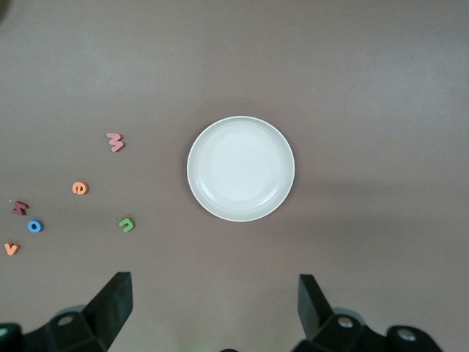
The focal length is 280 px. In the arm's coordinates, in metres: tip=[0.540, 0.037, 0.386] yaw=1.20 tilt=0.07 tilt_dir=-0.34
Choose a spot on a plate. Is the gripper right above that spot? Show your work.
Plate: at (239, 160)
Where the gripper would land: (228, 170)
Error right in the picture ≈ 0.023 m
Error up in the picture ≈ 0.018 m
Picture right, in the arm's axes = (cos(yaw), sin(yaw)) = (cos(1.20), sin(1.20)) = (0.362, 0.932)
Picture up, in the arm's axes = (-sin(yaw), cos(yaw)) = (-0.932, 0.362)
Move = error right · picture right + error up · picture up = 0.023 · (0.362, 0.932) + 0.018 · (-0.932, 0.362) = (-0.008, 0.028) m
New position = tip + move = (0.540, 0.037) + (-0.008, 0.028) = (0.532, 0.065) m
Length of the move = √((-0.008)² + 0.028²) = 0.029 m
Lined up (within 0.02 m)? 0.029 ≥ 0.02, so no
